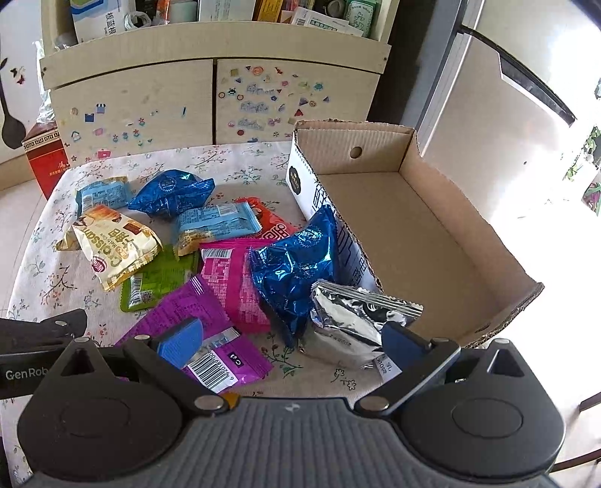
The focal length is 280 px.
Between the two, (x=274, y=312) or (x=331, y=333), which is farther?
(x=274, y=312)

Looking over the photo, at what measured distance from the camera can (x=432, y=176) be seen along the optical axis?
1.131 ft

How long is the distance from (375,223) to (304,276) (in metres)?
0.17

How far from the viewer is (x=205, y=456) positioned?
3.9 centimetres

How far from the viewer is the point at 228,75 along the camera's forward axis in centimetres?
32.8

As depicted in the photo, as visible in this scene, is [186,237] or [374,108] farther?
[374,108]

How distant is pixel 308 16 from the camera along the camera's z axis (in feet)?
0.94

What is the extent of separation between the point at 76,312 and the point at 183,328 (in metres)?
0.09

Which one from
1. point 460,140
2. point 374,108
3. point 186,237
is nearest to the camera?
point 186,237

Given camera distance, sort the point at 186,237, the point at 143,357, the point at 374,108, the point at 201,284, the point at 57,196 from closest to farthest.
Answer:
the point at 143,357 → the point at 201,284 → the point at 186,237 → the point at 57,196 → the point at 374,108

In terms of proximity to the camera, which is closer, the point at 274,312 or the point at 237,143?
the point at 274,312

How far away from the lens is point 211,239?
240 mm

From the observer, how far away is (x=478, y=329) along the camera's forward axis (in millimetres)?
229

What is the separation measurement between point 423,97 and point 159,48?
42.8 cm

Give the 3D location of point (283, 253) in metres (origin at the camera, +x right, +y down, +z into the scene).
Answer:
(-0.006, -0.002, 0.196)

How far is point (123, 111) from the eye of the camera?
0.32 meters

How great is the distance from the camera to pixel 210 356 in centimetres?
16.9

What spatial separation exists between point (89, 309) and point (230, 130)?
32.8 centimetres

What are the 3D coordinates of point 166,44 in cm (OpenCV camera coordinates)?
(-16.6, -28.0, 26.2)

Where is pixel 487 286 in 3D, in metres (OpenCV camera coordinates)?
(0.243, 0.038, 0.284)

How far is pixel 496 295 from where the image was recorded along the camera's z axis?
10.69 inches

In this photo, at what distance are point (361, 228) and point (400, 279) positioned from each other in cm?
7.7

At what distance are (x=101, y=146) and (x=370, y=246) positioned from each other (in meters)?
0.43
